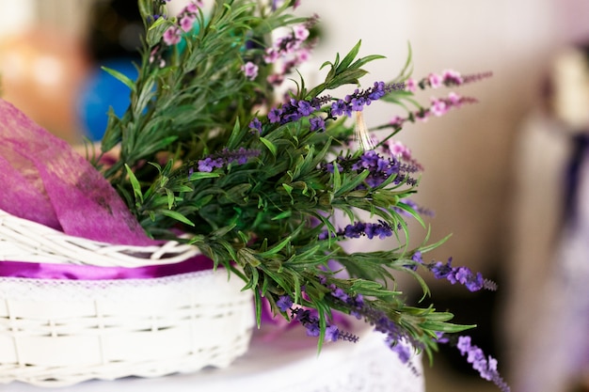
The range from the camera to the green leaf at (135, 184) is 27.3 inches.
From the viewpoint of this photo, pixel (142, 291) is 28.1 inches away.
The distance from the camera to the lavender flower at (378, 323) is 26.5 inches.
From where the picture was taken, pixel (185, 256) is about 28.3 inches away.
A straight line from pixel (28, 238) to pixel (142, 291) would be 3.5 inches long.
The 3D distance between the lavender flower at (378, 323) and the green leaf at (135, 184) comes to 7.5 inches.
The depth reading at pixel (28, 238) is 27.0 inches.
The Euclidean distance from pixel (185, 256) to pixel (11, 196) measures 5.1 inches.
